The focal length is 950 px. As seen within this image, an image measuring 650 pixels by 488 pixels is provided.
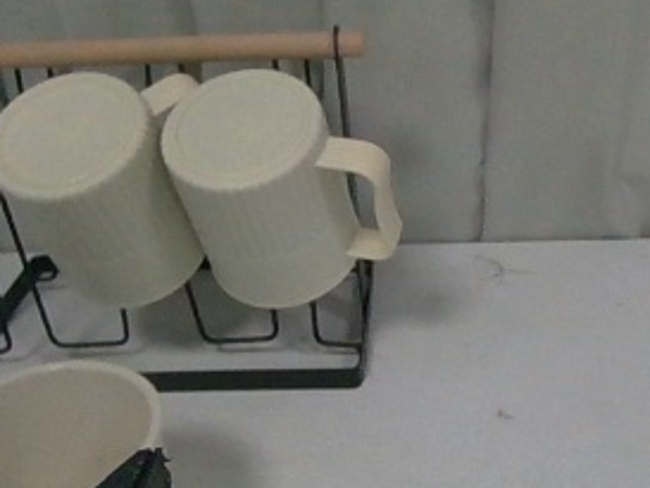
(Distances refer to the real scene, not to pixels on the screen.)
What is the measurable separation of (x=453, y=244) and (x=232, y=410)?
0.673 ft

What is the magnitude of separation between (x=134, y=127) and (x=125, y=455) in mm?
145

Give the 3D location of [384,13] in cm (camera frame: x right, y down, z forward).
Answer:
(3.5, -13.2, 54.1)

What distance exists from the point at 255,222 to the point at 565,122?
234 millimetres

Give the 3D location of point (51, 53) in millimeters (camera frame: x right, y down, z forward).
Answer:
(-133, -94, 484)

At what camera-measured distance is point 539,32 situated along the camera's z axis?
532 millimetres

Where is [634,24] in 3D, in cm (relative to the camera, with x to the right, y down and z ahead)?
(17.8, -12.6, 52.7)

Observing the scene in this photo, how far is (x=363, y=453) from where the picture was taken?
483mm

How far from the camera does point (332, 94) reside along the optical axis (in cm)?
51.9

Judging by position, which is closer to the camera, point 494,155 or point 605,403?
point 605,403

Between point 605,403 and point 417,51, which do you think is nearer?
point 605,403

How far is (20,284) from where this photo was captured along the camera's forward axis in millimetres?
618

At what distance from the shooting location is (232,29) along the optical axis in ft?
1.82

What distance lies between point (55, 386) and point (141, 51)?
16.8cm

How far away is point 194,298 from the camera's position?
1.965ft

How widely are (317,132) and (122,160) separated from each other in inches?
3.38

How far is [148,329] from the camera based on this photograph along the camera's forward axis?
0.58 meters

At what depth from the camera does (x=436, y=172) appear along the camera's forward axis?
1.984 ft

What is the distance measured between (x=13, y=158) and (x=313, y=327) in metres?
0.19

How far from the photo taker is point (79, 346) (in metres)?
0.57
